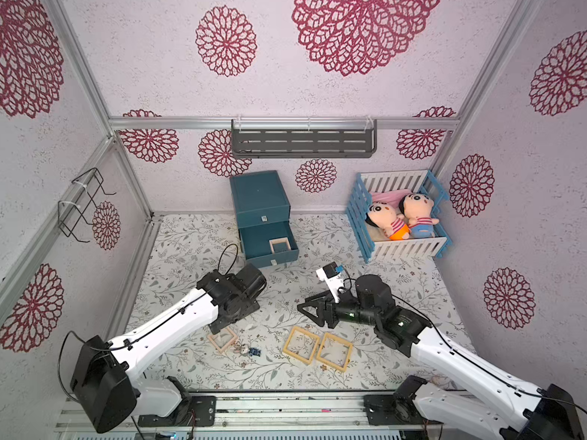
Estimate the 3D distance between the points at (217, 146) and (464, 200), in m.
0.90
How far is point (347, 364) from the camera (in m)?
0.83
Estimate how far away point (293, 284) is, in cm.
102.8
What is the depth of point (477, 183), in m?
0.91
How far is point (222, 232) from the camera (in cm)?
118.6
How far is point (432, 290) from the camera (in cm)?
100.0
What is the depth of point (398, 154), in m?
1.08
